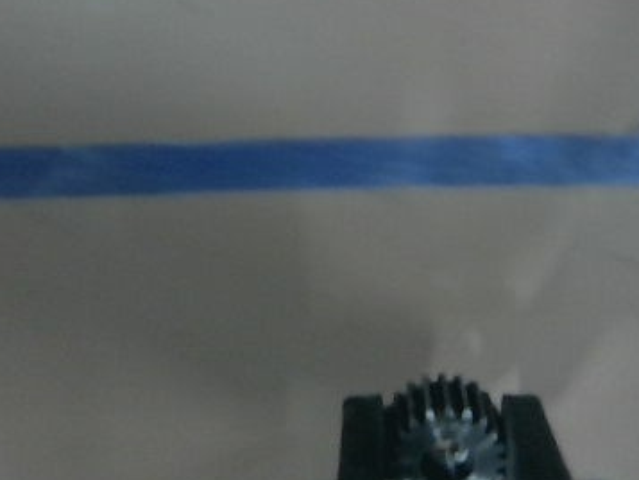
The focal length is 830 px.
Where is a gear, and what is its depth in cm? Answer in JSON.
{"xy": [446, 420], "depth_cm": 14.7}
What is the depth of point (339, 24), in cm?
17.8
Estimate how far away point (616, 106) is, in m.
0.18
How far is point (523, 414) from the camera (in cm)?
14.8
